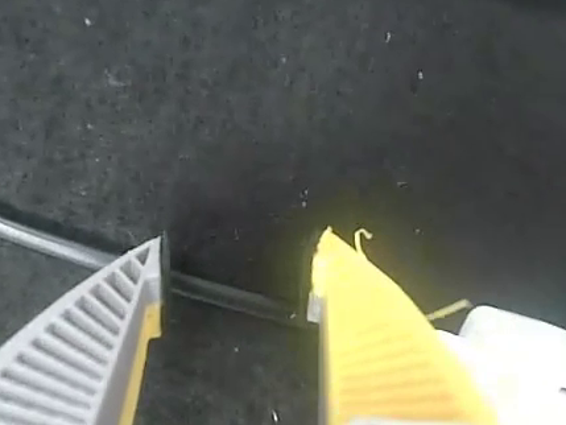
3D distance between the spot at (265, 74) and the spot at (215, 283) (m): 0.046
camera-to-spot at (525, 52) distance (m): 0.130
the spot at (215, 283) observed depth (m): 0.130
